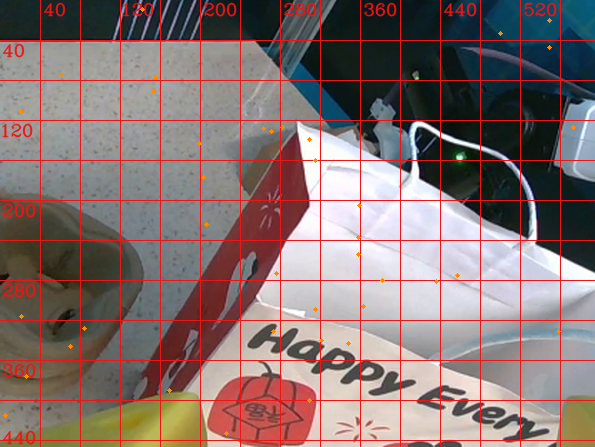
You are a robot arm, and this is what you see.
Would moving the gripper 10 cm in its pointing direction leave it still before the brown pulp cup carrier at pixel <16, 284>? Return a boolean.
true

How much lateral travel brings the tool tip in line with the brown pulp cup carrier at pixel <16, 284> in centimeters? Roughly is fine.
left by 23 cm

